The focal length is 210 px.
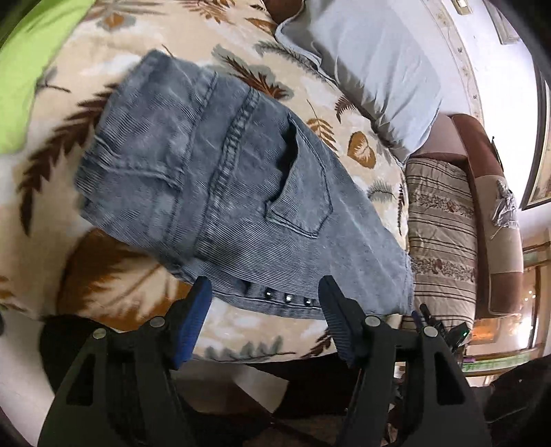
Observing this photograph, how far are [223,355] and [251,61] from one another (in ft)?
1.310

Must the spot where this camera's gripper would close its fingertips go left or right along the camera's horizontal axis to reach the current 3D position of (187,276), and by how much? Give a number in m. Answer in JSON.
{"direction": "left", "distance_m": 0.059}

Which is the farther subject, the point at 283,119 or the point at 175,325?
the point at 283,119

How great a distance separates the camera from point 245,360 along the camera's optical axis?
0.206 meters

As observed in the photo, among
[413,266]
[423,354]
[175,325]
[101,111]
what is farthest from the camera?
[413,266]

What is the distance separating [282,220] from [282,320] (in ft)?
0.382

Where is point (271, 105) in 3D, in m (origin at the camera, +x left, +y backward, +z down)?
(-0.006, -0.182, -0.116)

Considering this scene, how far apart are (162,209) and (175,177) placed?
0.074 feet

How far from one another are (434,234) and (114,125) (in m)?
0.843

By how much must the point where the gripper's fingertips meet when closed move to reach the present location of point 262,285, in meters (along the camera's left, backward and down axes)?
(0.002, -0.059, 0.021)

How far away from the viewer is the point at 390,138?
0.551 meters

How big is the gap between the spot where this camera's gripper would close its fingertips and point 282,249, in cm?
6.6

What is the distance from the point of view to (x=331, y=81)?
0.439 meters

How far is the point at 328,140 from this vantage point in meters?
0.356

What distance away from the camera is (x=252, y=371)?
572mm

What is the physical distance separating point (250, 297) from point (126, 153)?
15.5 cm

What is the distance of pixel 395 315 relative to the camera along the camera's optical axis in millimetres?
457

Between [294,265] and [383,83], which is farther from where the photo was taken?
[383,83]

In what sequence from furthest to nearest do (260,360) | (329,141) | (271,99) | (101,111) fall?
(329,141) > (260,360) > (271,99) > (101,111)

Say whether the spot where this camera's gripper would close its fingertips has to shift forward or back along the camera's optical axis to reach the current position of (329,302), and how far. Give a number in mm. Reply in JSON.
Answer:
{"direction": "back", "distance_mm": 32}

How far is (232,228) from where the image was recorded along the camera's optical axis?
154 mm

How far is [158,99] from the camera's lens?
0.367ft

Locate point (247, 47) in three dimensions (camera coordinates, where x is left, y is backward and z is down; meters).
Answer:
(0.030, -0.260, -0.295)

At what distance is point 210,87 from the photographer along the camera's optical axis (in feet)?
0.468

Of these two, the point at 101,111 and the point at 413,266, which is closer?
the point at 101,111

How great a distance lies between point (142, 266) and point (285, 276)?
12.7cm

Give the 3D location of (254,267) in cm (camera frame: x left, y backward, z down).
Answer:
(0.8, -17.0, 3.4)
